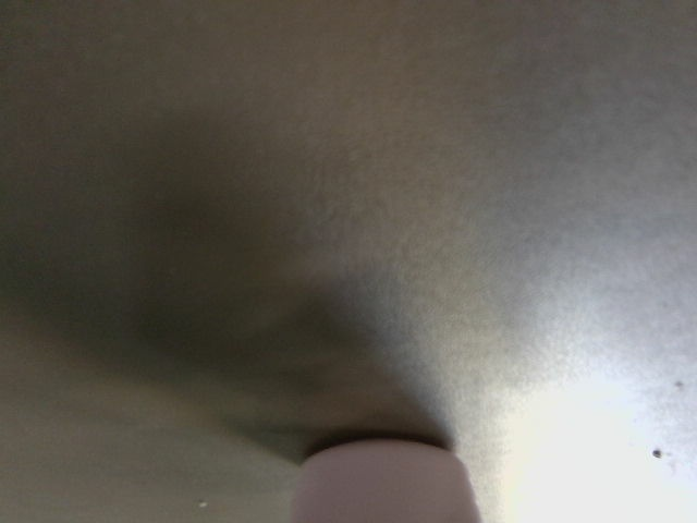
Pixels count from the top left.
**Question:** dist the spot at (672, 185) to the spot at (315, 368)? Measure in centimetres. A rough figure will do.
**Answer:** Somewhere around 8 centimetres.

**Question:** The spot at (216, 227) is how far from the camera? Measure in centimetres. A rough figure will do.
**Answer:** Looks like 8 centimetres.

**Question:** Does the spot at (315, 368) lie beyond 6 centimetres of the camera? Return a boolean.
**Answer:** True

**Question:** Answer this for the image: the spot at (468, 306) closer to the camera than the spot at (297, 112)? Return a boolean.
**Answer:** False

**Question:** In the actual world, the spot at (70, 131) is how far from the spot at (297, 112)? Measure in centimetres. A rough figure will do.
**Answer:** Looks like 3 centimetres.

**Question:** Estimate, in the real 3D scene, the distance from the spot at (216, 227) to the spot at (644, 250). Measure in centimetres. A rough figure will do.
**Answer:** Approximately 7 centimetres.

